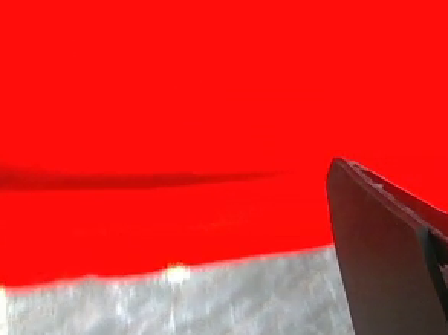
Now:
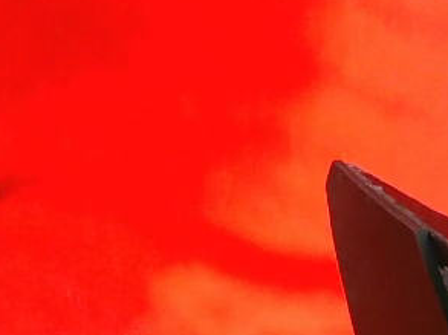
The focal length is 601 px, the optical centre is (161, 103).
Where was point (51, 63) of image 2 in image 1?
out of view
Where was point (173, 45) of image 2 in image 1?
out of view
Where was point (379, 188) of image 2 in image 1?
on the gripper
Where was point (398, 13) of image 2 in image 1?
out of view
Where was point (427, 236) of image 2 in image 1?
on the gripper
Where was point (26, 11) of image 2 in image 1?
out of view
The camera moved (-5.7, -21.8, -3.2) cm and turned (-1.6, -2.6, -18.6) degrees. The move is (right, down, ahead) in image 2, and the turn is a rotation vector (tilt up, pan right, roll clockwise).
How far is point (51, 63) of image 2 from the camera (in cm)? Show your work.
In image 1: out of view, so can't triangulate
Depth by eye ≈ 15.4 cm
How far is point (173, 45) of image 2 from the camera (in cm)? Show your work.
In image 1: out of view, so can't triangulate
Depth by eye ≈ 16.8 cm
